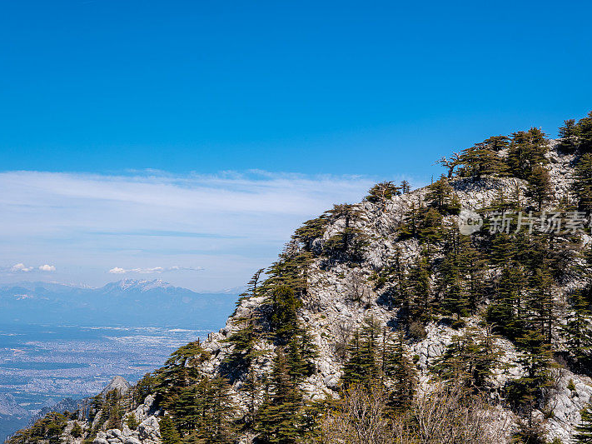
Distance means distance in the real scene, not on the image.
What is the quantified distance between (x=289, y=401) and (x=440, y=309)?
2825 cm

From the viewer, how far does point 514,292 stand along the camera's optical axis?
53831 mm

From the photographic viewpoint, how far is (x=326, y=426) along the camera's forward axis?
34.5 metres

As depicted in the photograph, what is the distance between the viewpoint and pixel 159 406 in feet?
188

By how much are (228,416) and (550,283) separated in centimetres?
4701

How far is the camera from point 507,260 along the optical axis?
6134 centimetres

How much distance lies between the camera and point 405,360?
166 feet

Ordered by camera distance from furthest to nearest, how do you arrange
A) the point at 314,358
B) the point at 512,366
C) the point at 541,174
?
the point at 541,174
the point at 314,358
the point at 512,366

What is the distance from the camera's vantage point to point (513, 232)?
67.1m

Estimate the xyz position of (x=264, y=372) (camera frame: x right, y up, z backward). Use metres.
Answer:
(-4.57, -22.18, -55.01)

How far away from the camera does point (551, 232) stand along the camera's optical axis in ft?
213

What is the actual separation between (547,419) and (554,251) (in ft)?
90.3

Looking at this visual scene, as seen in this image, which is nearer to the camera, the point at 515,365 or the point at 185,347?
the point at 515,365

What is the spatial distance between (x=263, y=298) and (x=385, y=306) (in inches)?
873

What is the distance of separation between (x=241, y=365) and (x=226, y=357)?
9.43ft

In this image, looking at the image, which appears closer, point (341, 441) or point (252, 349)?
point (341, 441)

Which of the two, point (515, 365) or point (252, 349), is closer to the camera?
point (515, 365)

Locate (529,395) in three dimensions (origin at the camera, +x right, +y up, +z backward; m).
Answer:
(28.00, -20.73, -43.54)

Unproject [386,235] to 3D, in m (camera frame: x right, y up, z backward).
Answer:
(18.20, -2.71, -73.86)

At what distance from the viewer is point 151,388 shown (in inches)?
2688

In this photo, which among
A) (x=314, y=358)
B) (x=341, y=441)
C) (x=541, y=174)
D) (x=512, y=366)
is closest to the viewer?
(x=341, y=441)

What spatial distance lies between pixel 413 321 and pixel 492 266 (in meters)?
17.4

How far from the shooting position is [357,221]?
7570 centimetres
